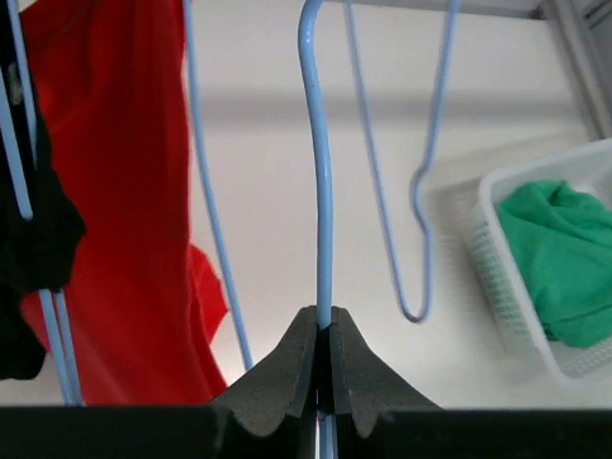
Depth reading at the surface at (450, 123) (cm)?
Close to 71.3 centimetres.
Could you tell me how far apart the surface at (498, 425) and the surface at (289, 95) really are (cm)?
About 63.6 centimetres apart.
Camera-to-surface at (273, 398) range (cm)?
The surface at (273, 398) sits about 7.9 centimetres away.
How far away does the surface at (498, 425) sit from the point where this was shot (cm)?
That's 3.2 centimetres.
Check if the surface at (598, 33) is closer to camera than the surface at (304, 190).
no
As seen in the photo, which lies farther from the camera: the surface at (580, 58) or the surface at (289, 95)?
The surface at (580, 58) is the farther one.
